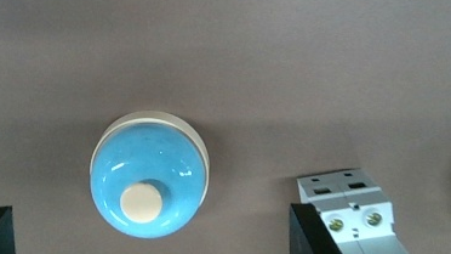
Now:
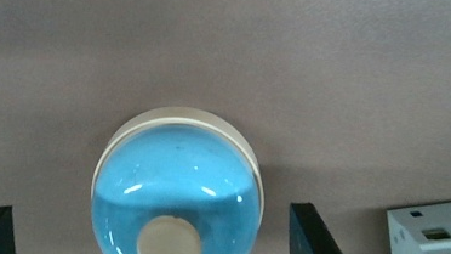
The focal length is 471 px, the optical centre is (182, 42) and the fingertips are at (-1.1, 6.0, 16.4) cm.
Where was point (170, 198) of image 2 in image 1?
[143, 172]
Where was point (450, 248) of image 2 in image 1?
[327, 198]
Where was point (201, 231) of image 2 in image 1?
[163, 193]
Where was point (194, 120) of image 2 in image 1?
[159, 120]
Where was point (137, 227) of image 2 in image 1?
[120, 191]
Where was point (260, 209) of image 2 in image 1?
[205, 180]
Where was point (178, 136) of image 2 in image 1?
[148, 131]
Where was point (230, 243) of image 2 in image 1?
[185, 201]
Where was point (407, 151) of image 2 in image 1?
[309, 136]
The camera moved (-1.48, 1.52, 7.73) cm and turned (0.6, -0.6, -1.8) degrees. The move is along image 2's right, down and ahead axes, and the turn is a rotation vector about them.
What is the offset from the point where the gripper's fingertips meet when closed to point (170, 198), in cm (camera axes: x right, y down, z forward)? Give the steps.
Same point in image 1: (143, 172)
Lens distortion: small
Without the rotation = (143, 172) rotated by (-0.6, 0.6, 1.8) degrees = (144, 176)
Shift in x = 144 − 170 = -26 px
Pixels from centre = 144 − 182 = -38 px
Depth = (focal length × move right − pixels from centre × move ahead) ÷ shift = (471 × (-1.48) − (-38) × 7.73) ÷ (-26) = (-697.08 − (-293.74)) ÷ (-26) = -403.34 ÷ (-26) = 15.5 cm
Right of the camera = (x − centre x) × depth ÷ focal length = (170 − 182) × 15.5 ÷ 471 = -0.4 cm
Down from the camera = (y − centre y) × depth ÷ focal length = (198 − 42) × 15.5 ÷ 471 = 5.1 cm
Offset = (right, down, depth) − fingertips = (-0.4, 5.1, 15.5) − (-1.1, 6.0, 16.4) = (0.7, -0.9, -0.9) cm
Between the fingers? yes
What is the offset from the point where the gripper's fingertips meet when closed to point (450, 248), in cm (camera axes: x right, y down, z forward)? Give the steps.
Same point in image 1: (327, 198)
Lens distortion: small
Without the rotation = (327, 198) rotated by (-0.6, 0.6, 1.8) degrees = (328, 209)
Shift in x = 328 − 450 = -122 px
Pixels from centre = 328 − 182 = 146 px
Depth = (focal length × move right − pixels from centre × move ahead) ÷ shift = (471 × (-1.48) − 146 × 7.73) ÷ (-122) = (-697.08 − 1128.58) ÷ (-122) = -1825.66 ÷ (-122) = 15.0 cm
Right of the camera ≈ 8.7 cm
Down from the camera ≈ 6.7 cm
Offset = (right, down, depth) − fingertips = (8.7, 6.7, 15.0) − (-1.1, 6.0, 16.4) = (9.8, 0.7, -1.4) cm
Between the fingers? no
